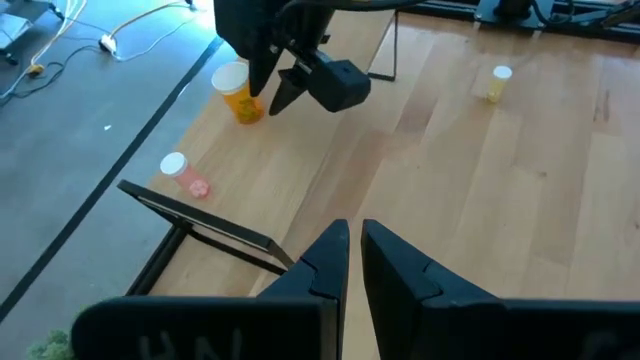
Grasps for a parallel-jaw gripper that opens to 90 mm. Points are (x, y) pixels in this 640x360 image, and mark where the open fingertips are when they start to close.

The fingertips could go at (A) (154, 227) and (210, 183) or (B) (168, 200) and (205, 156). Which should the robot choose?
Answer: B

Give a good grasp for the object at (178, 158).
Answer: [[170, 192], [203, 162]]

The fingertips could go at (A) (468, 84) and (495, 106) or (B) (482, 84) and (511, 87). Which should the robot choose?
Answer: B

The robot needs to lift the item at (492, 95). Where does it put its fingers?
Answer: [[482, 83], [511, 89]]

